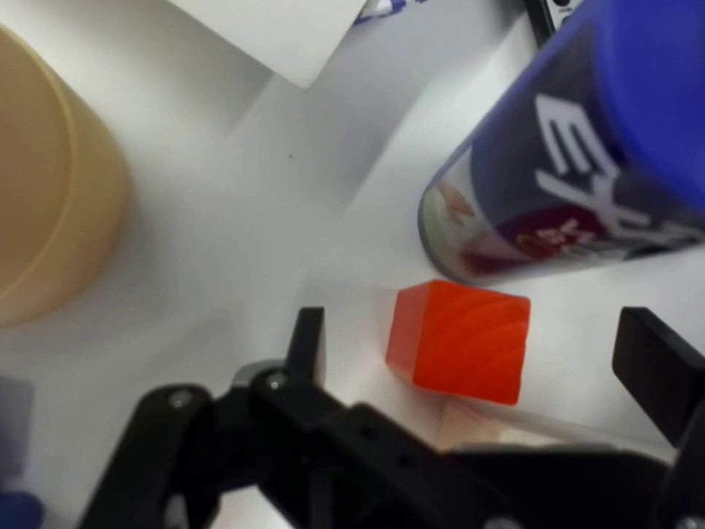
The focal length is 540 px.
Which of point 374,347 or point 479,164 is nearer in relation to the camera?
point 479,164

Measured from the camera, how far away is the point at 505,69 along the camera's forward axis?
0.217 metres

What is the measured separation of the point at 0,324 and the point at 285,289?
9.2 centimetres

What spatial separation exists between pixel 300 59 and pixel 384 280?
0.084 meters

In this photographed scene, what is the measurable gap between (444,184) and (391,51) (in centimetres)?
7.9

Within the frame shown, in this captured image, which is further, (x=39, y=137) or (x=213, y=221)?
(x=213, y=221)

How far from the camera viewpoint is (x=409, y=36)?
0.215 metres

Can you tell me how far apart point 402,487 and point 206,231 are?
144mm

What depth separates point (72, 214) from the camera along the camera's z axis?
155 millimetres

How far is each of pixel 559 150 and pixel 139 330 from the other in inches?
6.28

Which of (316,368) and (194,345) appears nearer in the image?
(316,368)

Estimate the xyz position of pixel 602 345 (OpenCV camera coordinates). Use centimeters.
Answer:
(9.8, 3.2, 21.0)

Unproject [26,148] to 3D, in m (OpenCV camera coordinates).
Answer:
(-0.078, -0.028, 0.130)

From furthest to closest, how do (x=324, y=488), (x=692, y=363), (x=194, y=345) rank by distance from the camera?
(x=194, y=345), (x=692, y=363), (x=324, y=488)

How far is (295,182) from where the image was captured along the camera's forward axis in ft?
0.674

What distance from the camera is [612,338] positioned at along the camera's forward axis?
0.210m

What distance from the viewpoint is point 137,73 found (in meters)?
0.205

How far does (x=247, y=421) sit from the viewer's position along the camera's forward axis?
112 millimetres

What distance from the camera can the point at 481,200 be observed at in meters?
0.131

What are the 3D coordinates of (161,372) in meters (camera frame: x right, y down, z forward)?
(-0.068, 0.039, 0.195)

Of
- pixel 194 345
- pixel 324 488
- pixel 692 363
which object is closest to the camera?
pixel 324 488

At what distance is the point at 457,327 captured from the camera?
14.6cm

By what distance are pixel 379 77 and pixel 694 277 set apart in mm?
150
